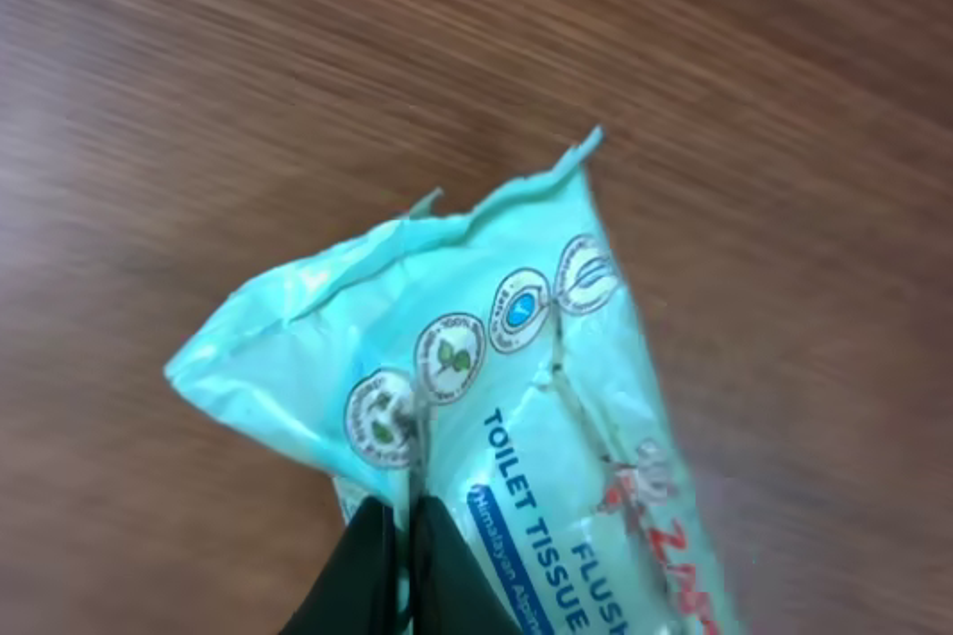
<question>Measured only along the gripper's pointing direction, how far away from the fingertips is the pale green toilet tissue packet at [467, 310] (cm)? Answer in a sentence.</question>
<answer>In the pointing direction, the distance still to close between the jaws and the pale green toilet tissue packet at [467, 310] is 1.8 cm.</answer>
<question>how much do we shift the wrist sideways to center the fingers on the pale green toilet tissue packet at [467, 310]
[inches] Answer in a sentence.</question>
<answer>To line the gripper up with the pale green toilet tissue packet at [467, 310], it needs to move 0.4 in right.</answer>
